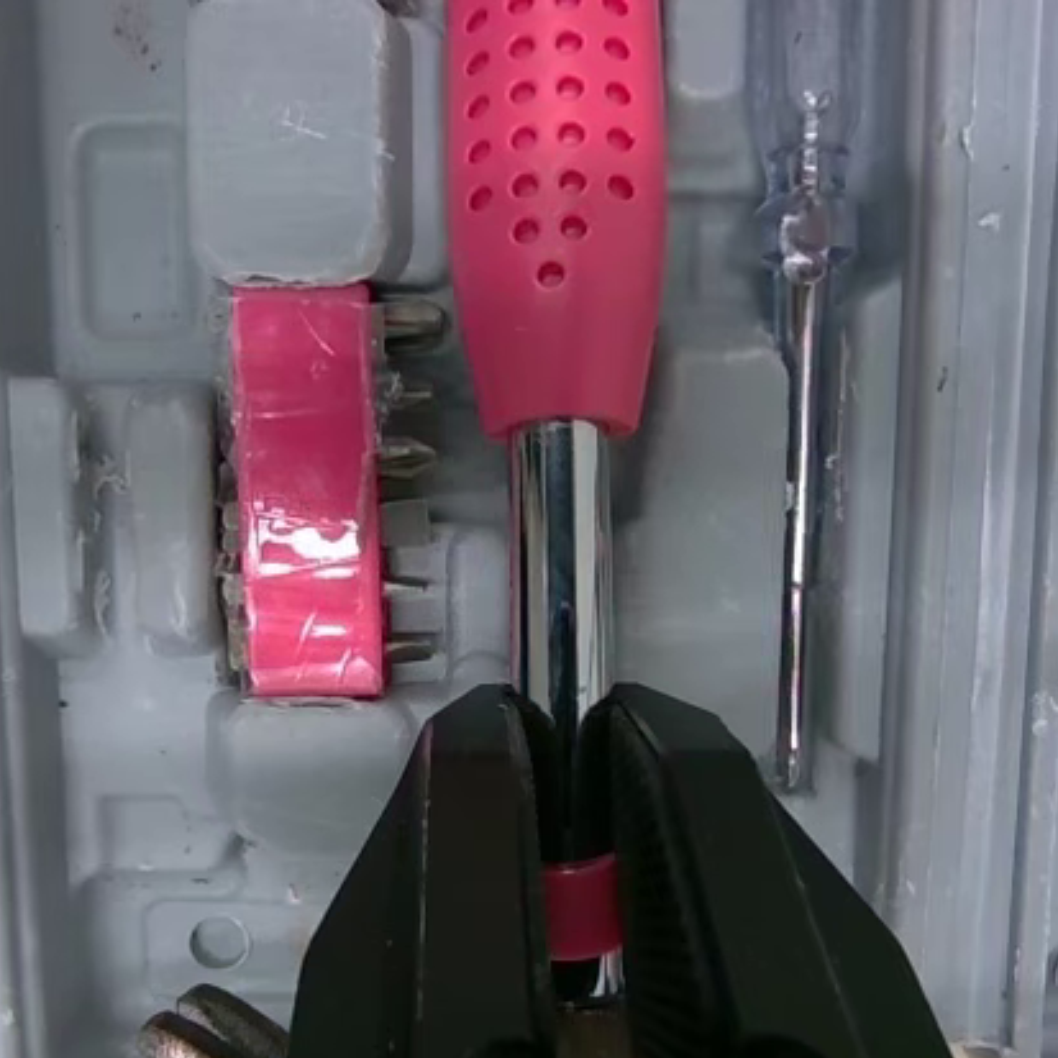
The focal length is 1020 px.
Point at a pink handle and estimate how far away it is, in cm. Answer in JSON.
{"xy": [557, 154], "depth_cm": 10.0}
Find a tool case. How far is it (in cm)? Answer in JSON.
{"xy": [152, 831], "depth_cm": 12.6}
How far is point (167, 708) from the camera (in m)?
0.124
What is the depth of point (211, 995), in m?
0.097
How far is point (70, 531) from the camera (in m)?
0.119
